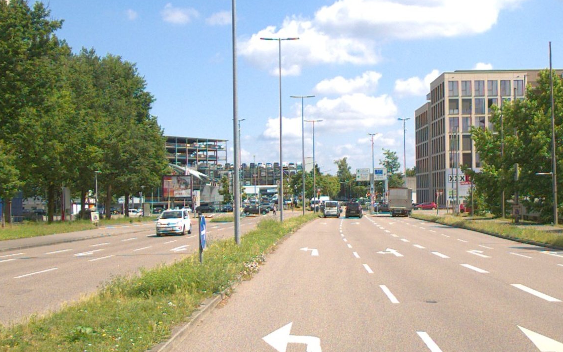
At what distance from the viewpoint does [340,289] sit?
15297mm

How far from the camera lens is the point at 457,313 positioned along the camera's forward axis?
39.0ft

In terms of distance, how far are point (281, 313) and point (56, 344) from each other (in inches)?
165

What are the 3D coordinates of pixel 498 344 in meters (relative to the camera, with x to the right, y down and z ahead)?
(2.50, 1.85, 9.01)

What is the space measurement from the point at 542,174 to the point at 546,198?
1.71m

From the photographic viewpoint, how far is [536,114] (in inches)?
2172

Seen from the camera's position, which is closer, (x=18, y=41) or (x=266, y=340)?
(x=266, y=340)

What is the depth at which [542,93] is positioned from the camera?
5670 cm

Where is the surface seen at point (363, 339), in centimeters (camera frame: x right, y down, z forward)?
(98, 186, 943)

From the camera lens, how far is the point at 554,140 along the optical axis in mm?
50939

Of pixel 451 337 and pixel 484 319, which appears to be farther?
pixel 484 319

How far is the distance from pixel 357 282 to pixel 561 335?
7.20 metres

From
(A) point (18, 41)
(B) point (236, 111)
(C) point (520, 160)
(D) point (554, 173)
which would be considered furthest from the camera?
(C) point (520, 160)

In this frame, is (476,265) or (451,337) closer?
(451,337)

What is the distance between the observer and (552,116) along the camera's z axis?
55.5 metres

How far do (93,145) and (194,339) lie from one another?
198 ft

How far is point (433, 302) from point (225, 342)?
5.30m

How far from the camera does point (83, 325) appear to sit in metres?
9.42

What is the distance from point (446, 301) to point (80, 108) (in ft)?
220

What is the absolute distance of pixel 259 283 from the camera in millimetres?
16401

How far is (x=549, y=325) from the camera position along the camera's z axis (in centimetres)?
1063

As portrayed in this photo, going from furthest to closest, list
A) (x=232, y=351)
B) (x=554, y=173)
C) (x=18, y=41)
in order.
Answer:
(x=554, y=173) > (x=18, y=41) > (x=232, y=351)

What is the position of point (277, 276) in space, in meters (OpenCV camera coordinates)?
(-0.09, 2.19, 18.35)
